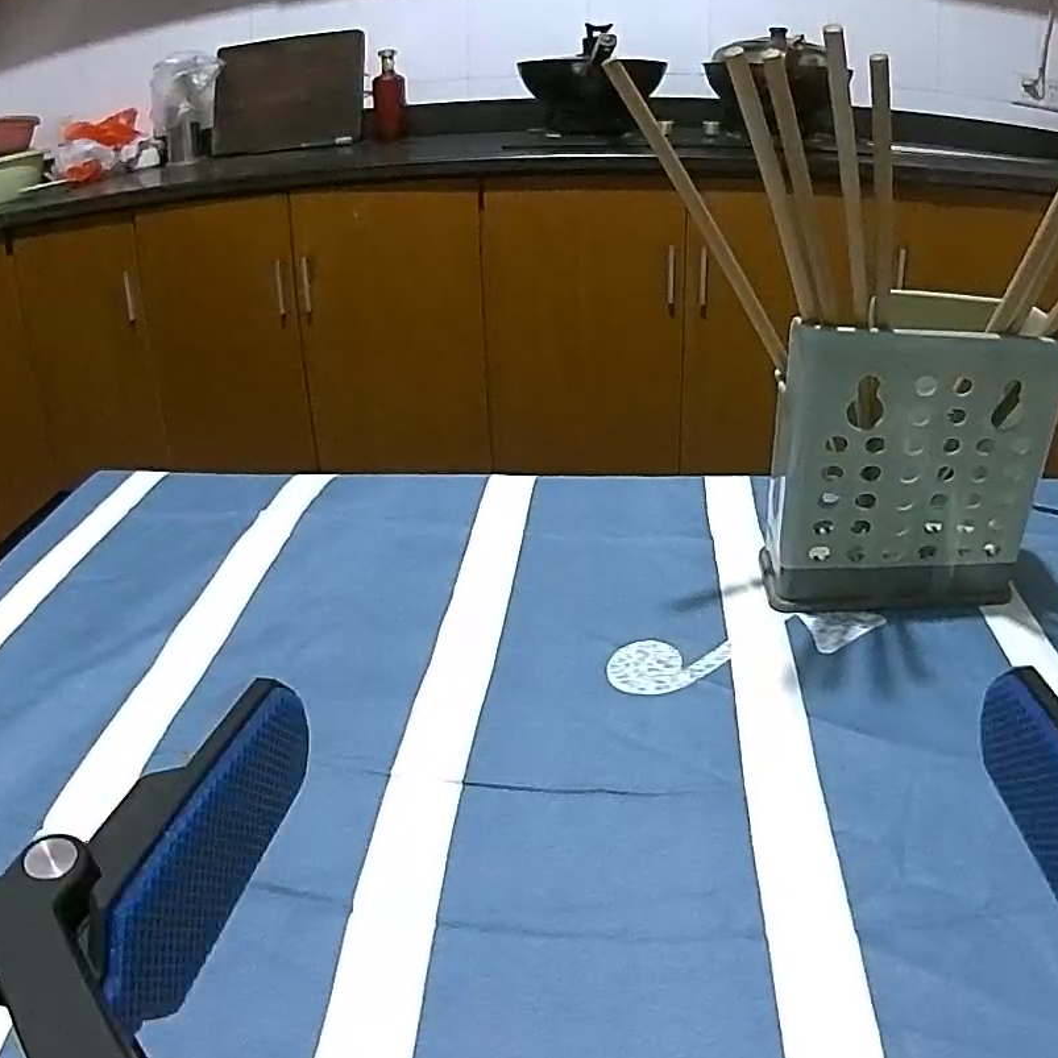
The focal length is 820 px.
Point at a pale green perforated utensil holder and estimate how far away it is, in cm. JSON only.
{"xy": [908, 432], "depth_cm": 35.4}
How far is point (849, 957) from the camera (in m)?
0.215
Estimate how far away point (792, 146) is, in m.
0.272
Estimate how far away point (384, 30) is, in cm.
182.4
